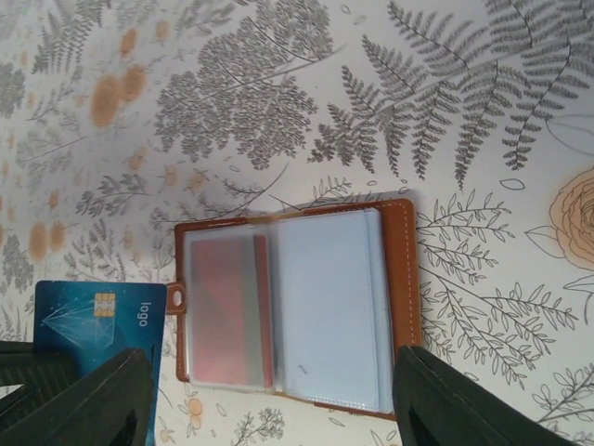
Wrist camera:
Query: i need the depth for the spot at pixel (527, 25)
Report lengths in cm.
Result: 17.4 cm
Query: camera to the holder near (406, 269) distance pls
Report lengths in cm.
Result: 18.8 cm
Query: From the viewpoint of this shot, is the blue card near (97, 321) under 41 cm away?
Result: yes
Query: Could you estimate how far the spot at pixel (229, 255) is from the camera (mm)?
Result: 235 mm
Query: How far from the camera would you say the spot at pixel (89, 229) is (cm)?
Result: 34.6 cm
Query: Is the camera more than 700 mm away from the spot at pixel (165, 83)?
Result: no
